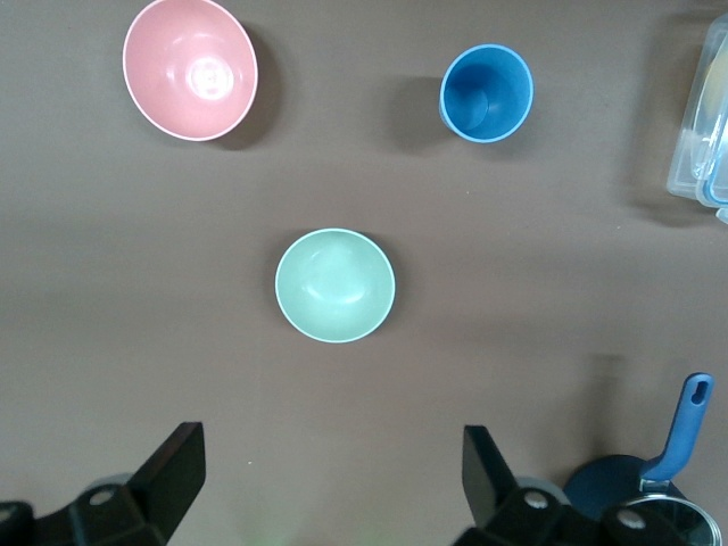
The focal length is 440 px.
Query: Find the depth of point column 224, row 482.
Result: Approximately 63.2 centimetres
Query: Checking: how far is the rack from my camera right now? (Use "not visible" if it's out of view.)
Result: not visible
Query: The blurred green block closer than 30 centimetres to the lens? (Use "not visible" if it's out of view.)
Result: not visible
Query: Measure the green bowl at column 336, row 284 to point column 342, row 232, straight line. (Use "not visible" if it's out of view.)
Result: Approximately 7.2 centimetres
